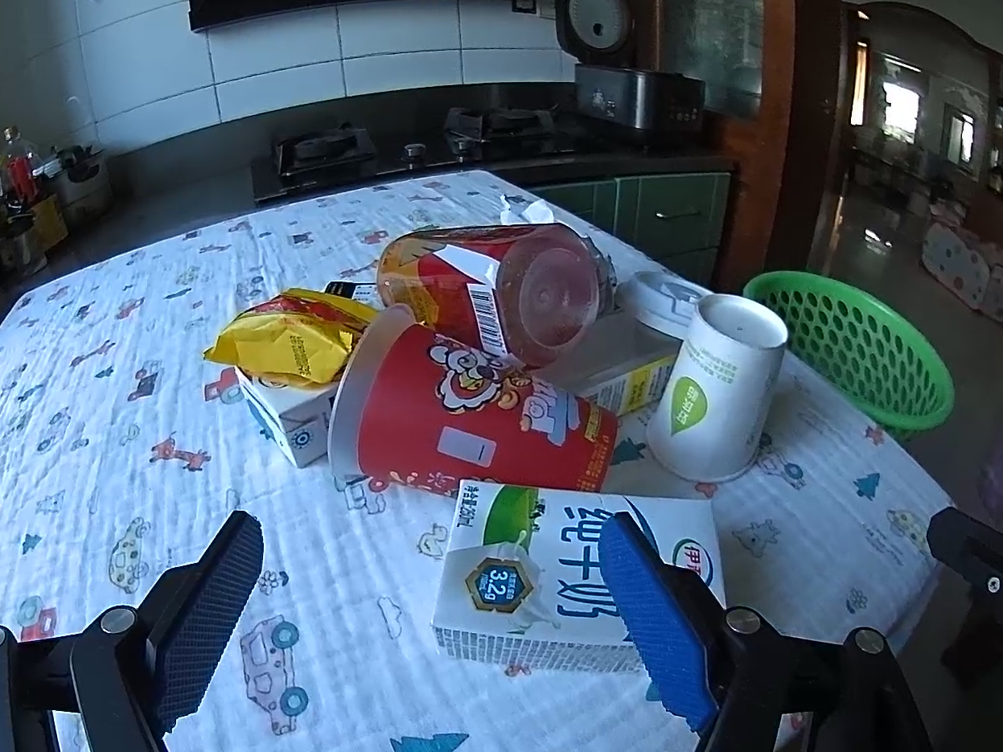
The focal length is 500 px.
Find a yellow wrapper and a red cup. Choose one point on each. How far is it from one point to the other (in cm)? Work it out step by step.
Yellow wrapper: at (304, 336), depth ≈ 23.9 cm
Red cup: at (429, 412), depth ≈ 20.3 cm
Gap across the image ≈ 7.1 cm
Depth gap = 23.9 - 20.3 = 3.6 cm
Distance = sqrt(gap across the image^2 + depth gap^2) = sqrt(7.1^2 + 3.6^2) = 8.0 cm
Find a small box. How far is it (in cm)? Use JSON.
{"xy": [290, 416], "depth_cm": 25.0}
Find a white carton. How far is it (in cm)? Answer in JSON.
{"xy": [523, 594], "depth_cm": 15.9}
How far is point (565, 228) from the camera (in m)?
0.227
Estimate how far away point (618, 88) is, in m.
0.926
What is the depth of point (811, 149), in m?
0.882
